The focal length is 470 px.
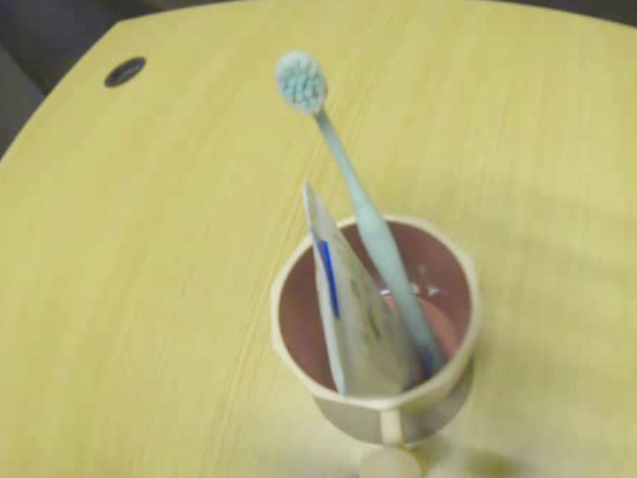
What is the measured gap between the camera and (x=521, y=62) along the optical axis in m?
0.362

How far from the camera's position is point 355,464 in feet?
0.766

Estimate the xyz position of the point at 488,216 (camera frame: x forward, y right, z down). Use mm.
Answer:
(294, 109, -20)

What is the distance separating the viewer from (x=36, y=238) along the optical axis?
1.380 ft

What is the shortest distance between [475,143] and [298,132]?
0.133 meters

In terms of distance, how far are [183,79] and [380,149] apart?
0.251 metres

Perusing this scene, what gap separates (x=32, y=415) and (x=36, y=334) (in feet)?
0.263

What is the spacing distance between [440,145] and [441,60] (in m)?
0.113

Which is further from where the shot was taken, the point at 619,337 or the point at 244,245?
the point at 244,245

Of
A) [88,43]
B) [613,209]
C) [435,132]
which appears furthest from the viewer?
[88,43]

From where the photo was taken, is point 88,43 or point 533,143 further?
point 88,43

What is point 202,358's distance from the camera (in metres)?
0.294

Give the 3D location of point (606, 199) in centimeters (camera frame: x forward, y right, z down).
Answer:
(28.2, 19.3, -4.1)

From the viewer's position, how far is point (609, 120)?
31.4cm

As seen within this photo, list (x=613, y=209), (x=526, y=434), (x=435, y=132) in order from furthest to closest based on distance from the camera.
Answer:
(x=435, y=132) > (x=613, y=209) > (x=526, y=434)

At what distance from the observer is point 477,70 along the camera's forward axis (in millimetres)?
365

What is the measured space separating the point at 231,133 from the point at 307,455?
28.7 centimetres

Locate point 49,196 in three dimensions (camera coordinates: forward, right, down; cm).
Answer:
(44.7, -28.8, -6.9)

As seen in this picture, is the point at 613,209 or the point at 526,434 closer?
the point at 526,434

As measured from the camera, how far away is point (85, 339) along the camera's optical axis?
1.093 feet

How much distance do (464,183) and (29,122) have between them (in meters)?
0.604

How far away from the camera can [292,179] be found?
34.1cm

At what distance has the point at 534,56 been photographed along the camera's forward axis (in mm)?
363
